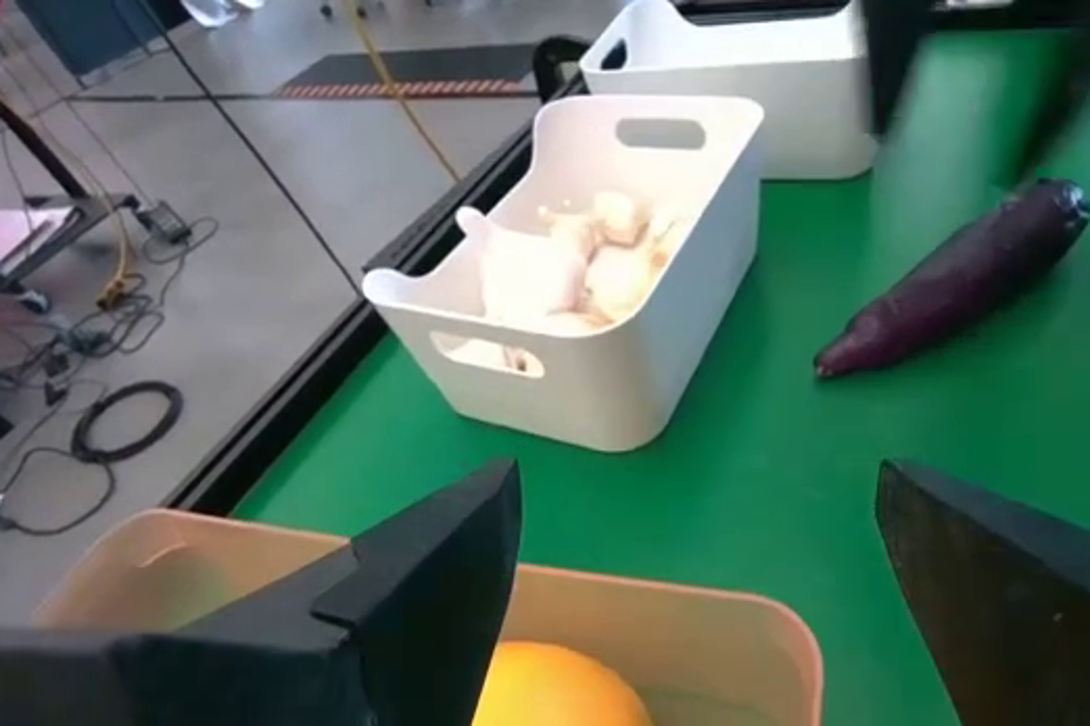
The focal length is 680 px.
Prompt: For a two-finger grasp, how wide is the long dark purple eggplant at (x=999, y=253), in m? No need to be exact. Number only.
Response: 0.04

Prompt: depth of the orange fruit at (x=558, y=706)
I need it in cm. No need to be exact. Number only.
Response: 19

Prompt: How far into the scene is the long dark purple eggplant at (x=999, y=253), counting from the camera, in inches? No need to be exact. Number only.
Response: 12

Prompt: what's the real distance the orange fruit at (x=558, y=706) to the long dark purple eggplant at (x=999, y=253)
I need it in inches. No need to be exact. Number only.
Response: 11

